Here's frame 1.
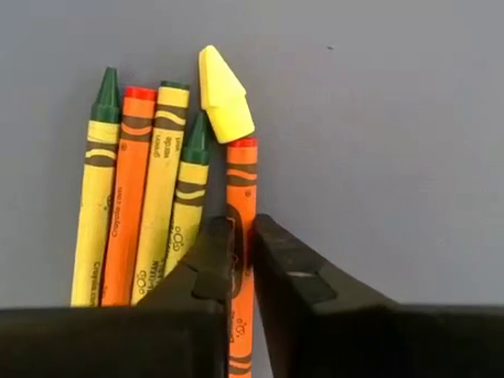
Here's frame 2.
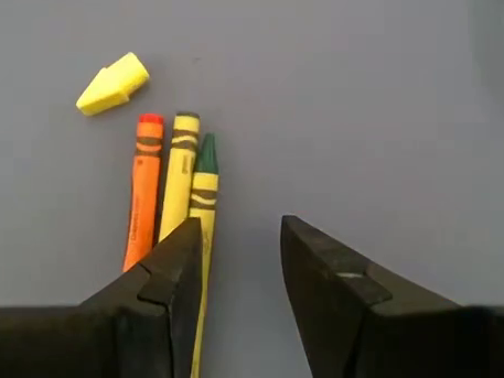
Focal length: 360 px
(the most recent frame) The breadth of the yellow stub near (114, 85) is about fourteen millimetres.
